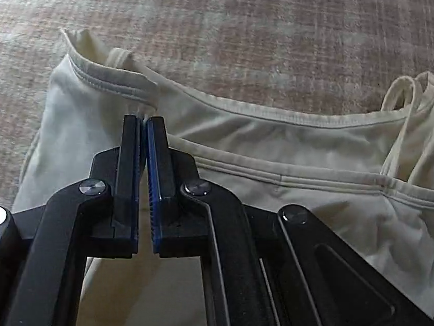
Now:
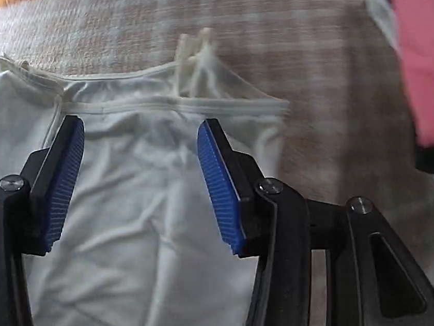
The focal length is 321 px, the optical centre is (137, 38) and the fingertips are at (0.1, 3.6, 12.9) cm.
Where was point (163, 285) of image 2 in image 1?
out of view
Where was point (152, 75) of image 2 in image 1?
[355, 130]
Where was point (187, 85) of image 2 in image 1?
[405, 160]
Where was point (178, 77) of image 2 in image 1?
[399, 145]
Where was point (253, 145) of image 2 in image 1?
out of view
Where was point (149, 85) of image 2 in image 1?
[350, 147]
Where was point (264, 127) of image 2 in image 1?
out of view
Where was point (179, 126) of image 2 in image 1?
[390, 225]
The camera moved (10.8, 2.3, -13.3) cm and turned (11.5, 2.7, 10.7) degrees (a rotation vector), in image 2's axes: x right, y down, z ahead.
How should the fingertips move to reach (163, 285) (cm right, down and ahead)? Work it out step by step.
Same point in image 1: out of view, so can't triangulate
Depth by eye ≈ 15.9 cm
Right of the camera ≈ 1.6 cm
Down from the camera ≈ 15.7 cm
From the fingertips = (right, down, depth) - fingertips = (1.6, 15.7, 15.9) - (0.1, 3.6, 12.9) = (1.5, 12.1, 3.0) cm
Between the fingers? no
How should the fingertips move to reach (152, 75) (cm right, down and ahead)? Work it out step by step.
Same point in image 1: (355, 130)
Lens distortion: too large to triangulate
Depth by eye ≈ 26.3 cm
Right of the camera = (x - centre x) · depth / focal length = (152 - 137) · 26.3 / 321 = 1.2 cm
Down from the camera = (y - centre y) · depth / focal length = (75 - 38) · 26.3 / 321 = 3.0 cm
From the fingertips = (right, down, depth) - fingertips = (1.2, 3.0, 26.3) - (0.1, 3.6, 12.9) = (1.1, -0.6, 13.4) cm
Between the fingers? no
